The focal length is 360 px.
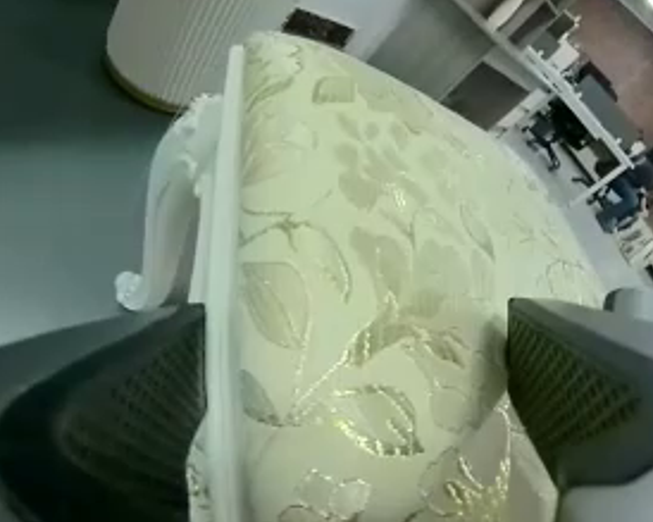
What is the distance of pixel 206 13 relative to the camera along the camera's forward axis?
44.0 cm

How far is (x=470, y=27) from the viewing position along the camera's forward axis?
89.8 centimetres

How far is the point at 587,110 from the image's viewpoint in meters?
2.79

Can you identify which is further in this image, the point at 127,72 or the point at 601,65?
the point at 601,65

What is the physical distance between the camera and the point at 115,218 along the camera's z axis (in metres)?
0.50

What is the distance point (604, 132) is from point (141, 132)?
3.82 m

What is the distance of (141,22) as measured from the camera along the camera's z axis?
46.0cm

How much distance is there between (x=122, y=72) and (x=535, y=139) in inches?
178.64

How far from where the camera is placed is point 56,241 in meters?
0.44

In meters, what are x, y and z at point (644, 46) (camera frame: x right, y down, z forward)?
(4.799, -2.806, 3.499)

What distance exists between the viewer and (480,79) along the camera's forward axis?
1477mm

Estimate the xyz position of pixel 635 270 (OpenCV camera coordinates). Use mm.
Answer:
(3759, 391, 3711)

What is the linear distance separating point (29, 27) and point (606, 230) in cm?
529.4

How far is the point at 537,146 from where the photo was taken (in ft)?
12.49

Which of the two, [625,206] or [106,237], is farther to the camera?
[625,206]

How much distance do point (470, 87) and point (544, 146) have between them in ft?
9.69

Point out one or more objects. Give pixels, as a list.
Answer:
- stool (358, 246)
